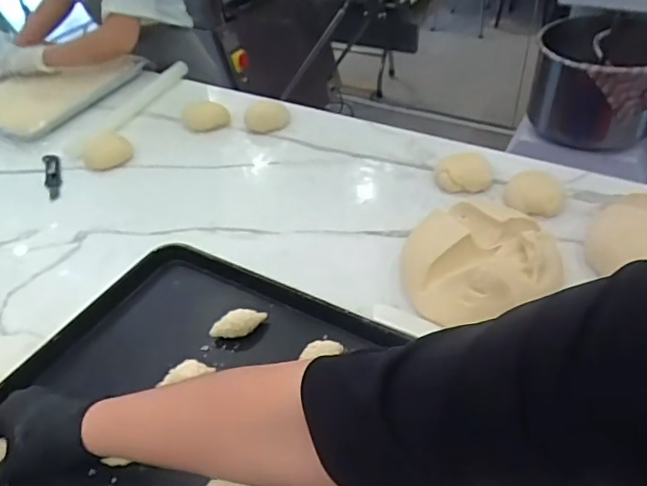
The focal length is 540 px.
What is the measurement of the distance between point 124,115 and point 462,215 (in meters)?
0.953

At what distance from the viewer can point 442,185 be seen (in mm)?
965

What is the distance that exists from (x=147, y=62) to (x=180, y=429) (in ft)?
4.215

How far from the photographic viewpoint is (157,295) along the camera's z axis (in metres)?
0.753

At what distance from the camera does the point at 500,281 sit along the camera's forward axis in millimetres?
695

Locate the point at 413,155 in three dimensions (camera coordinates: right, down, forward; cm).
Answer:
(17.4, -16.9, 103.7)

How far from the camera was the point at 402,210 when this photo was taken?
983 mm

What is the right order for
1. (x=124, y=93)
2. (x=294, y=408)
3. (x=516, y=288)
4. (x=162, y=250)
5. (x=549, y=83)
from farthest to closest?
(x=549, y=83), (x=124, y=93), (x=162, y=250), (x=516, y=288), (x=294, y=408)

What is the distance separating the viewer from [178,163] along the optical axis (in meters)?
1.114

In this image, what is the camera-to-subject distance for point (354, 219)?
98.3 centimetres

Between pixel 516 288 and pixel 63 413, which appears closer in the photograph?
pixel 63 413

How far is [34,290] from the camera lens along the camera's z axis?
0.841m

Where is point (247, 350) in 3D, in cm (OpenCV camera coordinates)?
(-9.5, 13.4, 66.6)

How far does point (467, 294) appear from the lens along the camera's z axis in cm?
69.5

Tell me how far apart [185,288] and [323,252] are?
0.784 feet

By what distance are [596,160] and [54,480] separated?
175.2cm

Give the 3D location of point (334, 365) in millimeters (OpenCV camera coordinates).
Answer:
(9, 92, 403)

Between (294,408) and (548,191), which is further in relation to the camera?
(548,191)

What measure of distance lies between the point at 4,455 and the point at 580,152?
5.631 ft

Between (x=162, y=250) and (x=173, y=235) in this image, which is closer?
(x=162, y=250)

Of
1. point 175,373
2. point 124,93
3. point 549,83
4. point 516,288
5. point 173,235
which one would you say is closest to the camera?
point 175,373

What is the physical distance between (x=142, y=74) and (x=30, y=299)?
0.843m

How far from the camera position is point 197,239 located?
35.58 inches
